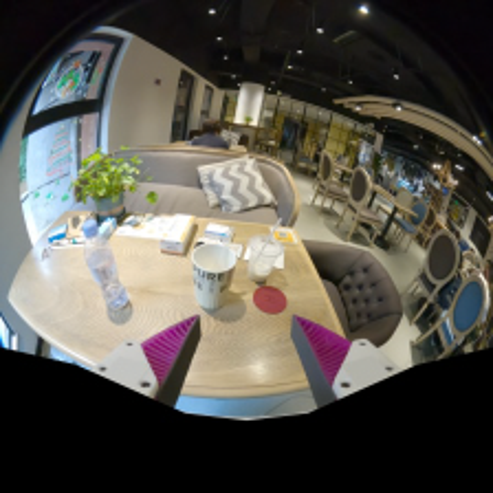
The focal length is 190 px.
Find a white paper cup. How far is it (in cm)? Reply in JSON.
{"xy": [214, 265], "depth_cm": 42.9}
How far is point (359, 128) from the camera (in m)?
4.910
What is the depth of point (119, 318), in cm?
34.0
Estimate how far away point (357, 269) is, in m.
0.865
